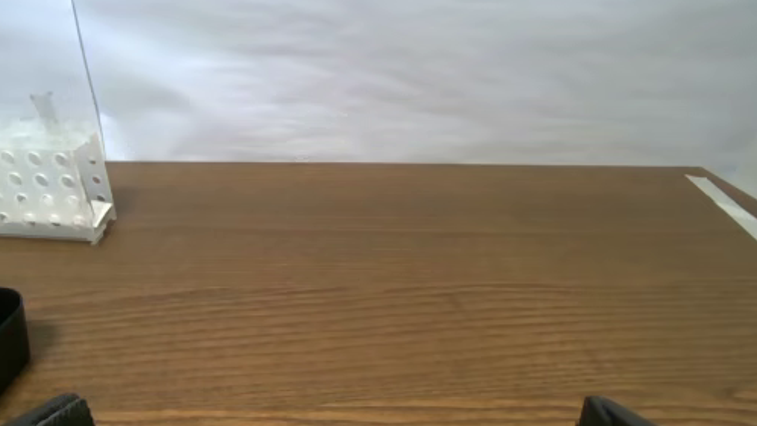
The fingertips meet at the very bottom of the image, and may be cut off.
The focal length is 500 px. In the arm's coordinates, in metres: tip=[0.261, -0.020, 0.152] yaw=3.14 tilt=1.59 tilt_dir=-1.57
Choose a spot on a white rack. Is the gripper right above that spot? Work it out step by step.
White rack: pixel (2, 187)
Where the gripper would land: below the picture
Offset right in the picture ~ -0.296 m
Offset up in the picture ~ 0.303 m
Picture right, in the arm's axes = (cos(yaw), sin(yaw)) = (cos(3.14), sin(3.14)) = (-1.000, 0.002)
Picture up, in the arm's axes = (-sin(yaw), cos(yaw)) = (-0.002, -1.000)
Move = offset right * picture right + offset up * picture up = -0.296 * (-1.000, 0.002) + 0.303 * (-0.002, -1.000) = (0.295, -0.304) m
New position = tip + move = (0.261, -0.020) + (0.295, -0.304) = (0.556, -0.324) m
Length of the move = sqrt(0.295**2 + (-0.304)**2) = 0.424 m
Lined up (within 0.02 m)? 0.424 >= 0.02, so no
